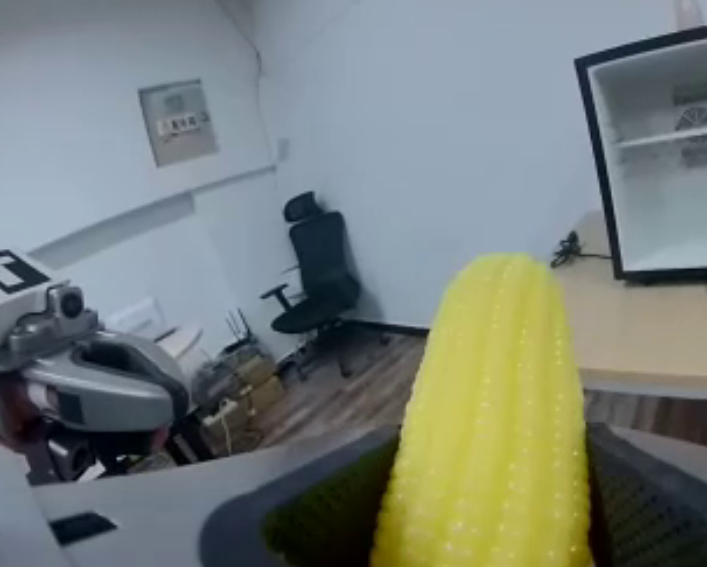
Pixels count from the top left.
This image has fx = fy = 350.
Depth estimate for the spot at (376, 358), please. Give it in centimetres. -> 244.6 cm
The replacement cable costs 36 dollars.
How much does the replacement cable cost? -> 36 dollars
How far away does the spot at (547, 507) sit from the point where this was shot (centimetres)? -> 7.3 cm
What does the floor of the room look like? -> Wood-look planks
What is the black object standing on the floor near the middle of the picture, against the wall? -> An office chair
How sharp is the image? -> The image is somewhat soft and blurry, with little fine detail in the background.
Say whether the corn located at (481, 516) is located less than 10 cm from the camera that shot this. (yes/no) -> yes
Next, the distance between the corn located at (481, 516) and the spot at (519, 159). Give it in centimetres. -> 156.5 cm
